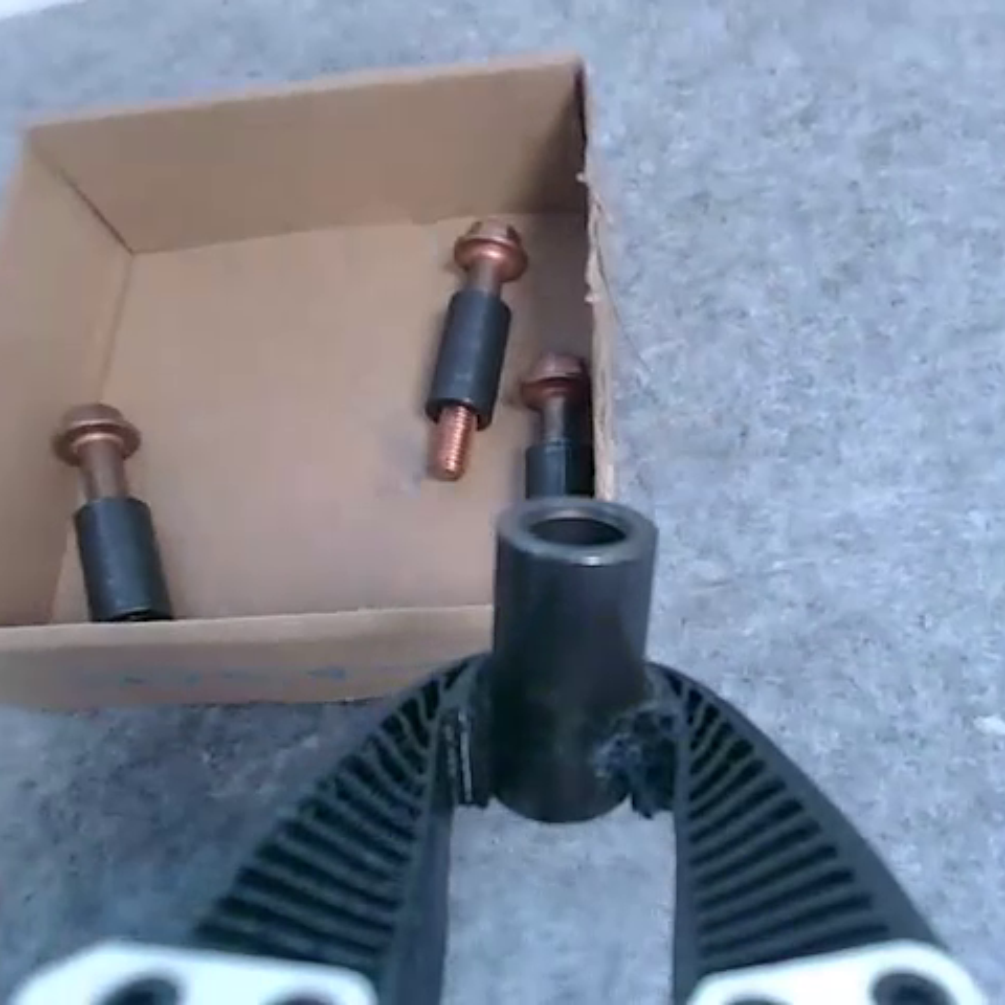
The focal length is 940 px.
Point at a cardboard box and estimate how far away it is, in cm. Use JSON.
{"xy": [227, 266], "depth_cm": 29.1}
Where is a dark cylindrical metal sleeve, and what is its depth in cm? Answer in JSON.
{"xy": [566, 679], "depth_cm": 10.8}
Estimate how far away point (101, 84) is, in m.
0.34
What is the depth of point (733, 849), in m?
0.09
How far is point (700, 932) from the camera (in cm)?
8.2
